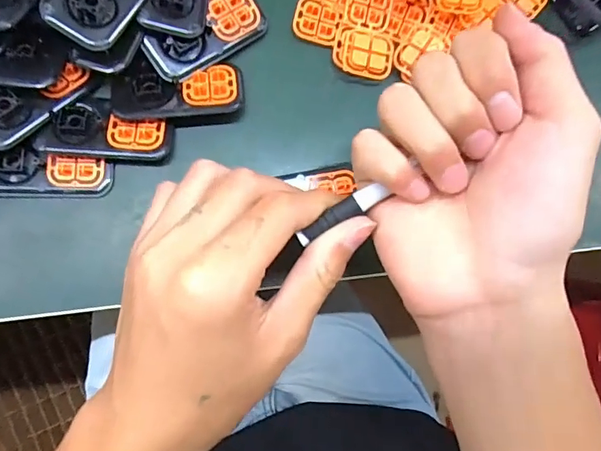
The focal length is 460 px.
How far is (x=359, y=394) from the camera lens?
40.5 centimetres

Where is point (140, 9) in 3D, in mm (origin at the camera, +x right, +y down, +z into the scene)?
(-89, -120, 256)

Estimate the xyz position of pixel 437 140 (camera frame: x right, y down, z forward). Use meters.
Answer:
(0.056, -0.035, 0.189)

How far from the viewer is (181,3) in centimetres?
26.5

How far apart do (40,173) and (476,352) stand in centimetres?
25.1

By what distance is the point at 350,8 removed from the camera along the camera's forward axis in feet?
0.957

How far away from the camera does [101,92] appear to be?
0.275 meters

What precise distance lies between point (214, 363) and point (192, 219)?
5.9cm

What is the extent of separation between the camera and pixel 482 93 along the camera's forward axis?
18.8cm

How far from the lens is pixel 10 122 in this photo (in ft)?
0.845

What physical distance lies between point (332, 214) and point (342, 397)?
0.827 feet

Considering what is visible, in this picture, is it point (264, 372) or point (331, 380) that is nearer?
point (264, 372)

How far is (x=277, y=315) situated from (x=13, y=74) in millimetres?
200

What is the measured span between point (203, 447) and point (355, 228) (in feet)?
0.388

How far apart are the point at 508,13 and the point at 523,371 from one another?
5.96 inches

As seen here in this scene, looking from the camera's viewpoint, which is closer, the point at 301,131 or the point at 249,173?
the point at 249,173

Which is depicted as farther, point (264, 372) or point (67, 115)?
point (67, 115)

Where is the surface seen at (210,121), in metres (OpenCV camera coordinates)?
(-0.055, -0.063, 0.280)

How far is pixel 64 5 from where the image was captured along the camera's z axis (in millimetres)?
243

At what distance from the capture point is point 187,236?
0.189m

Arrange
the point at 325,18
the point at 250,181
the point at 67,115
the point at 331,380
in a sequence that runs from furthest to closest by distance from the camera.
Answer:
1. the point at 331,380
2. the point at 325,18
3. the point at 67,115
4. the point at 250,181

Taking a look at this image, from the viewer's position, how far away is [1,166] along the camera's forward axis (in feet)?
0.873

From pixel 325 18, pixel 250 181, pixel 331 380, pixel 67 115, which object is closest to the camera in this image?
pixel 250 181
